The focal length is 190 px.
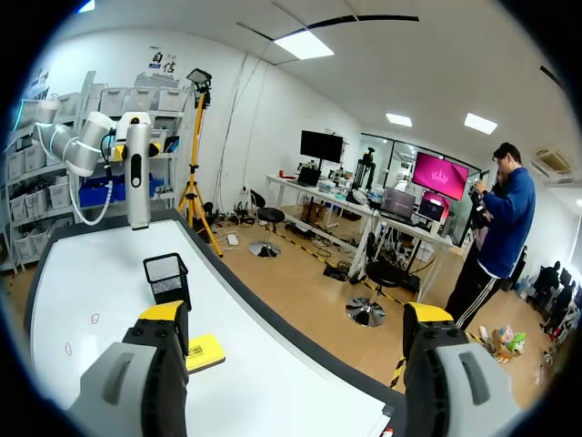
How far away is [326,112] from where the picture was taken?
12.666ft

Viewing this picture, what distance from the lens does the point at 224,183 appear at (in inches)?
105.60

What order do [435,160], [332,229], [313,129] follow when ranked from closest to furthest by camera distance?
[435,160]
[332,229]
[313,129]

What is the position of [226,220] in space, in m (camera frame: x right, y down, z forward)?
(-1.019, -0.032, 2.718)

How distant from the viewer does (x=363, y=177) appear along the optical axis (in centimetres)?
406.0

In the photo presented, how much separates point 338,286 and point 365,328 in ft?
1.81

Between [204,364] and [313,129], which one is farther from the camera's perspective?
[313,129]

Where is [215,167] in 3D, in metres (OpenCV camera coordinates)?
(-1.146, -0.793, 2.478)

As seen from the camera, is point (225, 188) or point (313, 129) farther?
point (313, 129)

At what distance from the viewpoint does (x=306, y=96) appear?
3277mm

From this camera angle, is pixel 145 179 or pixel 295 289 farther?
pixel 295 289

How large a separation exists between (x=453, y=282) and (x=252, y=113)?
13.436 ft

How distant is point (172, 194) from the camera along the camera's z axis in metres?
1.67

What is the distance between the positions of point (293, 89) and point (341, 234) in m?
2.82

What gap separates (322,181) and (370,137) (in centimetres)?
415.2

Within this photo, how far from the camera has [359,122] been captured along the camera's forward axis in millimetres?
5008

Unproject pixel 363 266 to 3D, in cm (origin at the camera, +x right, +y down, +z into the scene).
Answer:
(71.2, 45.7, 189.9)

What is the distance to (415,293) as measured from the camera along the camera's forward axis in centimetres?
179.8

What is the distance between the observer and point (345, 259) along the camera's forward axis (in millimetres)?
2321

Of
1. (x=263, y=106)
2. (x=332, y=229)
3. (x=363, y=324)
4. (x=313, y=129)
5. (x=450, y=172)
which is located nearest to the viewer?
(x=363, y=324)

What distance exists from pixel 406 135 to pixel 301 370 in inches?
240.45

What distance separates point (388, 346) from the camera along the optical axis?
1.10m

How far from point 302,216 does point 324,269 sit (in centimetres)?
142.9
